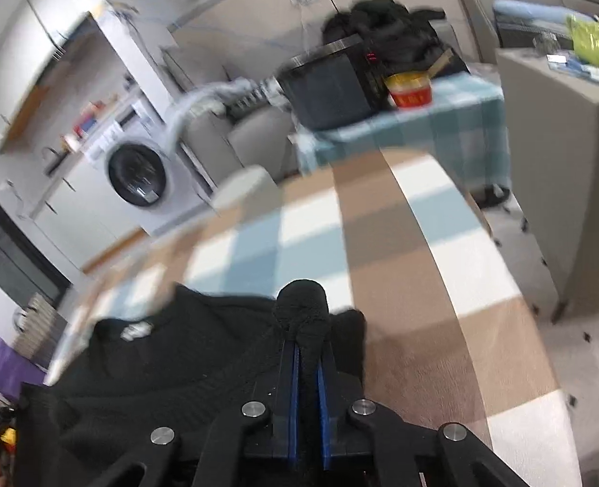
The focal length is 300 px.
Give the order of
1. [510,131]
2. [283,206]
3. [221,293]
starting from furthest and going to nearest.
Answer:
[510,131] > [283,206] > [221,293]

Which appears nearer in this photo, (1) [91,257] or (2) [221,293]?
(2) [221,293]

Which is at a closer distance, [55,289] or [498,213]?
[498,213]

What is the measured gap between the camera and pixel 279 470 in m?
0.06

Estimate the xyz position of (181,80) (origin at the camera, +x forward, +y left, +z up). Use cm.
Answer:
(151.8, 72.6, 104.0)

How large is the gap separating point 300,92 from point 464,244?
66.7 cm

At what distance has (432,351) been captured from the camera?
0.496 ft

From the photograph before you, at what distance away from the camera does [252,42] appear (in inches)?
70.66

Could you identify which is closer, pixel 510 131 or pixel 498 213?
pixel 510 131

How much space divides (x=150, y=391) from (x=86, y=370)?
174 mm

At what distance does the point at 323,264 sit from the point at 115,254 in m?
2.77

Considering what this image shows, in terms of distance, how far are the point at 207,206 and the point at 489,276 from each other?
195.7 centimetres

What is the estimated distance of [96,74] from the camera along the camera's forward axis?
5.916 feet

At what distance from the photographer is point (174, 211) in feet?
6.58

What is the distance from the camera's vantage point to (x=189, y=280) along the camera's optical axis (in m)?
0.34

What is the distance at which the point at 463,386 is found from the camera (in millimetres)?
126

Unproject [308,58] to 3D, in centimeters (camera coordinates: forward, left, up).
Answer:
(64.4, -2.2, 47.9)

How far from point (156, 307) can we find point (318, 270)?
0.727 ft

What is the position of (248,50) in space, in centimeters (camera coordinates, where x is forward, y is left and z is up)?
(182.9, 37.8, 146.2)

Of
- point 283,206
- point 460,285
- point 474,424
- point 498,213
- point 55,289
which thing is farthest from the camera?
point 55,289

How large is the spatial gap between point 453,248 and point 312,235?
0.452 ft

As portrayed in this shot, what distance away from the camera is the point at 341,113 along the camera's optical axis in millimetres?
712

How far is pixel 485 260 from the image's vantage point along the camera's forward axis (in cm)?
17.7
